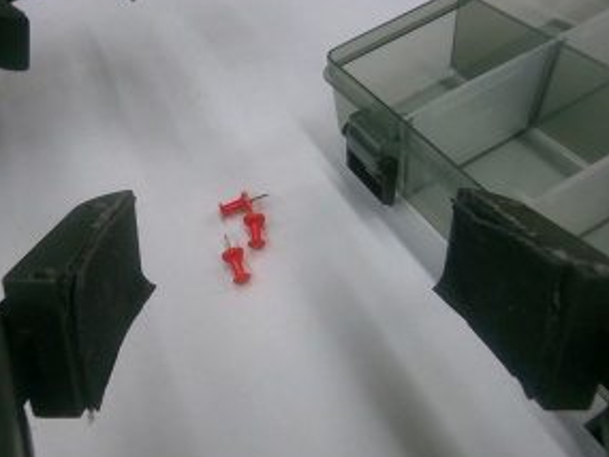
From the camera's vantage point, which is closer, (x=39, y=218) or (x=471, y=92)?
(x=471, y=92)

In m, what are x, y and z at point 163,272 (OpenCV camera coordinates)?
(-0.058, 0.018, 0.186)

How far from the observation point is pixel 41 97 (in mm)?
275

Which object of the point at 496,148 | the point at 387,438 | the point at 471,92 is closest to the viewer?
the point at 387,438

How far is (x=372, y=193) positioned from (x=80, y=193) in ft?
0.466

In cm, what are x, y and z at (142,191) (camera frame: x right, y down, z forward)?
(-7.8, -1.8, 21.5)

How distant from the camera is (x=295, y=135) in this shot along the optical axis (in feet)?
0.722

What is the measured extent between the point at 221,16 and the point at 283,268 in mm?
196

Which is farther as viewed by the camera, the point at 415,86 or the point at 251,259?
the point at 415,86

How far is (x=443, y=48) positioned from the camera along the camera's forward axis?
21.3 cm

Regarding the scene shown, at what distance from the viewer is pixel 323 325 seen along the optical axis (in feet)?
0.536

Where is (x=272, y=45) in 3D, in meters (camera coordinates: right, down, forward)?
(-0.019, -0.105, 0.266)

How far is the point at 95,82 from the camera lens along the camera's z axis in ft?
0.902

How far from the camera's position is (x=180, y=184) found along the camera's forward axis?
0.213 metres

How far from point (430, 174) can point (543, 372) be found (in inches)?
3.38

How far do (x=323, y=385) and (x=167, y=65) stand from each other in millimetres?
211

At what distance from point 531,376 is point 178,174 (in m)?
0.177

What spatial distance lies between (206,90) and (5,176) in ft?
0.391

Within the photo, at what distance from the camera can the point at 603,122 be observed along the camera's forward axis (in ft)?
0.556

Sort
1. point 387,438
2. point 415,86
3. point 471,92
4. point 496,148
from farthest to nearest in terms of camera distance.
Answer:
point 415,86
point 496,148
point 471,92
point 387,438

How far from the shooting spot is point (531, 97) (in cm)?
18.4

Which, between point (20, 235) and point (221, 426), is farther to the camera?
point (20, 235)

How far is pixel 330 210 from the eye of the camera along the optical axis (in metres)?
0.192
